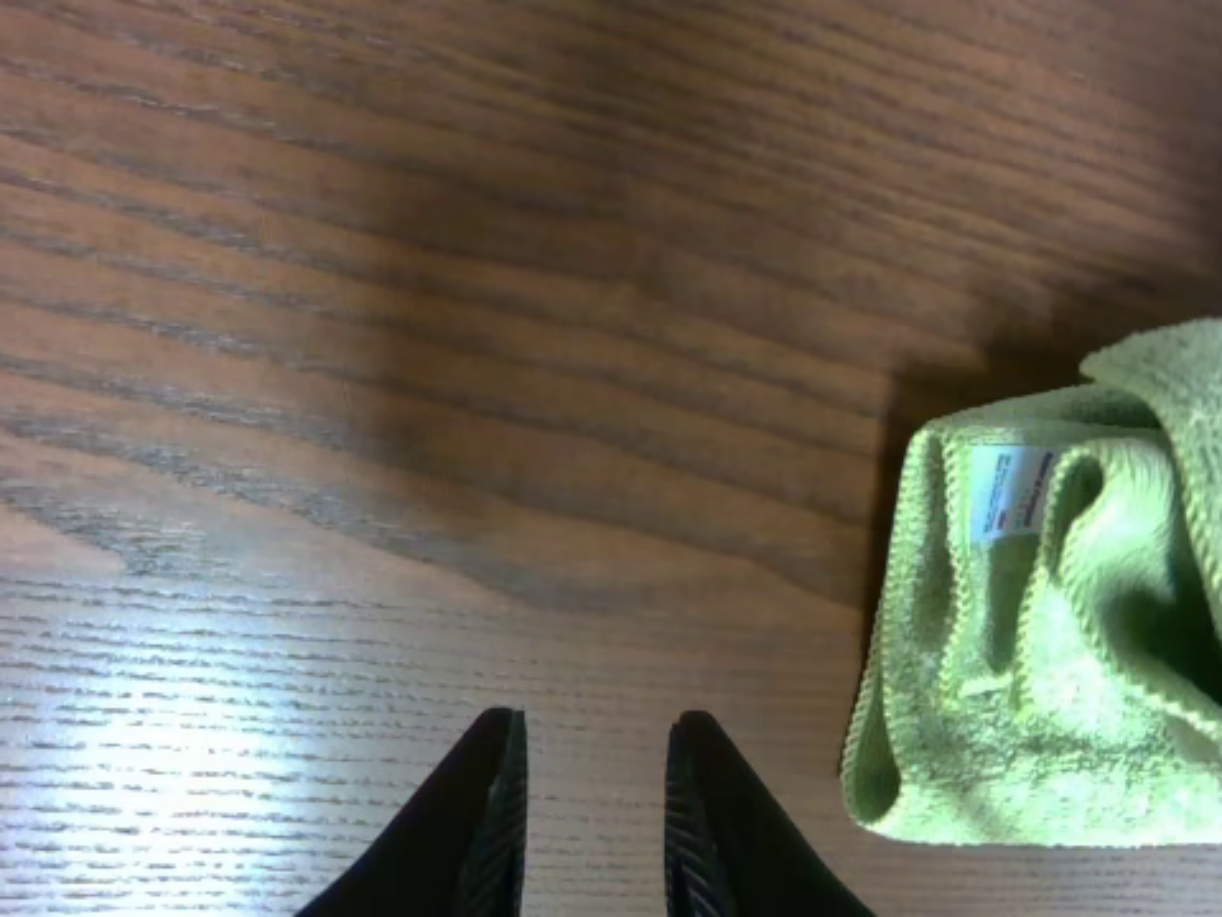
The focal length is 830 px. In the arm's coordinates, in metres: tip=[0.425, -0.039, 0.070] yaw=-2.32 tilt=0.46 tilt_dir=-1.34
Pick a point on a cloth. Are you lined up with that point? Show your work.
Cloth: at (1090, 742)
Going straight down, the gripper lands at: (485, 590)
Error right in the image ≈ 0.119 m
Error up in the image ≈ -0.029 m
Image right, in the arm's axes = (cos(yaw), sin(yaw)) = (cos(-2.32), sin(-2.32)) = (-0.681, -0.732)
Image up, in the arm's axes = (-sin(yaw), cos(yaw)) = (0.732, -0.681)
Move = error right · image right + error up · image up = 0.119 · (-0.681, -0.732) + (-0.029) · (0.732, -0.681) = (-0.102, -0.067) m
New position = tip + move = (0.425, -0.039) + (-0.102, -0.067) = (0.323, -0.106) m
Length of the move = √((-0.102)² + (-0.067)²) = 0.122 m
Lined up (within 0.02 m)? 0.122 ≥ 0.02, so no
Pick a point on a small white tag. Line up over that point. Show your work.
Small white tag: at (1011, 469)
Going straight down, the gripper lands at: (485, 590)
Error right in the image ≈ 0.098 m
Error up in the image ≈ 0.027 m
Image right, in the arm's axes = (cos(yaw), sin(yaw)) = (cos(-2.32), sin(-2.32)) = (-0.681, -0.732)
Image up, in the arm's axes = (-sin(yaw), cos(yaw)) = (0.732, -0.681)
Move = error right · image right + error up · image up = 0.098 · (-0.681, -0.732) + 0.027 · (0.732, -0.681) = (-0.047, -0.090) m
New position = tip + move = (0.425, -0.039) + (-0.047, -0.090) = (0.378, -0.129) m
Length of the move = √((-0.047)² + (-0.090)²) = 0.102 m
Lined up before the move (within 0.02 m)? 0.102 ≥ 0.02, so no
